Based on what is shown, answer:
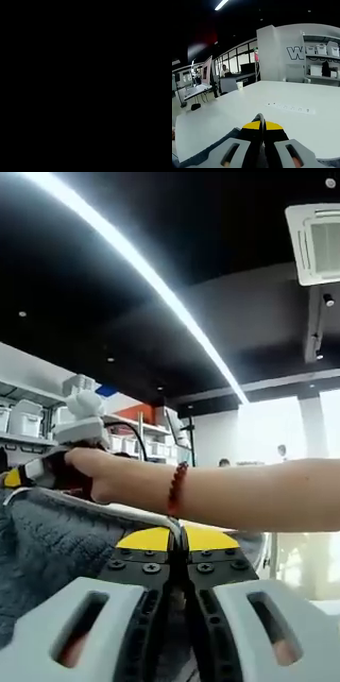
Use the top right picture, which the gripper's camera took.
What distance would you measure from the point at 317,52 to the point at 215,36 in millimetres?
2061

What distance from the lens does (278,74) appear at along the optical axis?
2409 mm

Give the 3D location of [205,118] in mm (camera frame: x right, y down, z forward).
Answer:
(-289, 186, 313)

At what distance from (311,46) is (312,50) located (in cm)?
43.3

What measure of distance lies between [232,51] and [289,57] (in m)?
3.787

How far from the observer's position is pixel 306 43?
165.5 centimetres

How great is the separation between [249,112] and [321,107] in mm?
403

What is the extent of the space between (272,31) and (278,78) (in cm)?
172.9

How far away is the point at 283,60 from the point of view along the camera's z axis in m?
2.384

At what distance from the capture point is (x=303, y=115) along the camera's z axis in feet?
0.864

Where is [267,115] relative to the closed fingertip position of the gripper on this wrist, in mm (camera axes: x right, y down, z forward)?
(31, 87, 193)

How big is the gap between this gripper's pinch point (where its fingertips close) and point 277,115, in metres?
0.213

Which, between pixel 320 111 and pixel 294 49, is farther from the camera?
pixel 294 49

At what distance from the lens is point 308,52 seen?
4.788ft

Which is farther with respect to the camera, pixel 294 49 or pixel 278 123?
pixel 294 49

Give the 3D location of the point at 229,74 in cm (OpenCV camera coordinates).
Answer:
(-106.6, -38.8, 278.9)

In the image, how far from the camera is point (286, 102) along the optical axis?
16.42 inches

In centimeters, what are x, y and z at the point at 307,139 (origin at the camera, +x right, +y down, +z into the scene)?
(16.2, 17.6, 14.1)

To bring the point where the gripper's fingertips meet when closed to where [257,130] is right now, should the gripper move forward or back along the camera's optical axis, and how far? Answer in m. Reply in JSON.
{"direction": "back", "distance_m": 0.049}

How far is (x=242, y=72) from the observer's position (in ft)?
10.116

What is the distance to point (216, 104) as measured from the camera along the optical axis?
48.2cm

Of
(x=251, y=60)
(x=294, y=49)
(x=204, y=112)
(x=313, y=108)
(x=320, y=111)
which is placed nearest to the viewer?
(x=320, y=111)

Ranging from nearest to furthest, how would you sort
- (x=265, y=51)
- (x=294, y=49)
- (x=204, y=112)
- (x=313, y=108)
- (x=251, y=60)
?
(x=313, y=108), (x=204, y=112), (x=294, y=49), (x=265, y=51), (x=251, y=60)

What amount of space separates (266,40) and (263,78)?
1.462 m

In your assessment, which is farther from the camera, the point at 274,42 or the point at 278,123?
the point at 274,42

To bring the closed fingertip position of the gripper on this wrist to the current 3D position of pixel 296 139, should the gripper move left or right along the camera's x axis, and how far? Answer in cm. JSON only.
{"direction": "right", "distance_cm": 10.6}

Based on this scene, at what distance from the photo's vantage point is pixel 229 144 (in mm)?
46
